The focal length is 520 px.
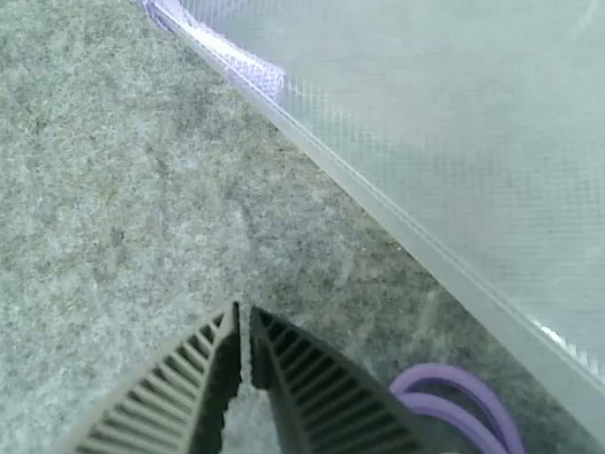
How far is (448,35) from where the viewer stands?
174mm

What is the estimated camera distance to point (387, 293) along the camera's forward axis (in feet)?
0.501

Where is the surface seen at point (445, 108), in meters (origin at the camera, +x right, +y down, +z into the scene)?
(0.045, -0.037, 0.167)

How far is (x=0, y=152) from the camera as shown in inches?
6.93

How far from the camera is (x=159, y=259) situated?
16.1 cm

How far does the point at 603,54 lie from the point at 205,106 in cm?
12.7

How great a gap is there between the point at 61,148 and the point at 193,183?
0.049 metres

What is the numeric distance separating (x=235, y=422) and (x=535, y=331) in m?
0.087

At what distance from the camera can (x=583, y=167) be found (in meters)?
0.158

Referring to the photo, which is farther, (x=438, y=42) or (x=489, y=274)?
(x=438, y=42)

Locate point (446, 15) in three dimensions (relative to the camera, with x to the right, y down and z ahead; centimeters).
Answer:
(4.8, -7.0, 17.6)

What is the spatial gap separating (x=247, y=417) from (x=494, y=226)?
0.091 meters

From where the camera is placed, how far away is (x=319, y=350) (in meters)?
0.111

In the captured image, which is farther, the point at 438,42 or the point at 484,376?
the point at 438,42

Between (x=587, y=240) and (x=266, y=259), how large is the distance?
0.092m

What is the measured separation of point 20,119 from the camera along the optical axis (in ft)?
0.586

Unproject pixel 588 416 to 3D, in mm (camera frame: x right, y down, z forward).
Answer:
(75, 50, 140)

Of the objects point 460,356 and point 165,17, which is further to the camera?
point 165,17

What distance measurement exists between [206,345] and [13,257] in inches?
3.64

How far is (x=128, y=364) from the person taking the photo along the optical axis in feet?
0.502

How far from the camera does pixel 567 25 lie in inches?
6.74
